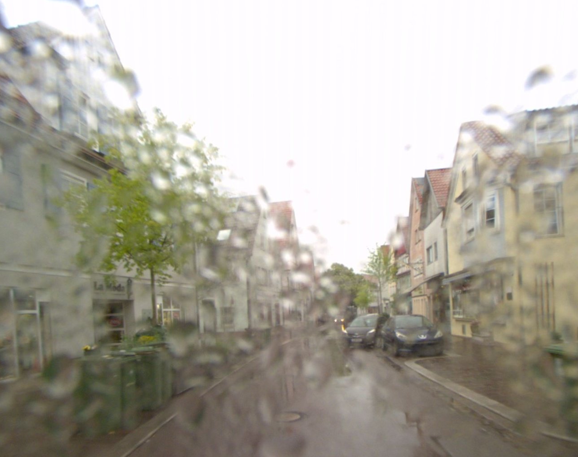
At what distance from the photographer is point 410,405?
7.07 meters

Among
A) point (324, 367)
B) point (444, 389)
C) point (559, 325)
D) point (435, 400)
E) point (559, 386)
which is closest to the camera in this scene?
point (559, 386)

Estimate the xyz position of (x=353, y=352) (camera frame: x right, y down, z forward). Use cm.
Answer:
(288, 547, 1751)

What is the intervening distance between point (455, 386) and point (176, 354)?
6.06 m

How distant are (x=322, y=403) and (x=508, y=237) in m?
11.4

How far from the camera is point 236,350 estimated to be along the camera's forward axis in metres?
14.3

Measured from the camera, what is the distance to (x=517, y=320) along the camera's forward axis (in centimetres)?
1454

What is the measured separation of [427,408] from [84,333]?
935cm

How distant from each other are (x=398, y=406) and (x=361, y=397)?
45.7 inches

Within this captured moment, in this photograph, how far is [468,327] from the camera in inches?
804

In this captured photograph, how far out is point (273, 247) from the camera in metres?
36.5

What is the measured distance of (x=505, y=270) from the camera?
1576 cm

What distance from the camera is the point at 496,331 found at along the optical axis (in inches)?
653

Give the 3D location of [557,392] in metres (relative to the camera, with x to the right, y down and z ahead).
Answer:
(3.34, 2.01, 4.82)

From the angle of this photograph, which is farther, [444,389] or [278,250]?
[278,250]

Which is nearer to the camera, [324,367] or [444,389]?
[444,389]

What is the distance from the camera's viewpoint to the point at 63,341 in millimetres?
10302

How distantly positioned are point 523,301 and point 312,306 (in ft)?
155

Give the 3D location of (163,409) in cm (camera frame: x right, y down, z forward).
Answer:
(-232, 329, 695)

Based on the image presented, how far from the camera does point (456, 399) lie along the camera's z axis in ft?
24.1

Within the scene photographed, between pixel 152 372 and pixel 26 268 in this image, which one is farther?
pixel 26 268

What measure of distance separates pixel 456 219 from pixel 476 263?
6437mm

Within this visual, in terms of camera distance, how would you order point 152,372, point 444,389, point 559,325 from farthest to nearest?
point 559,325 → point 444,389 → point 152,372
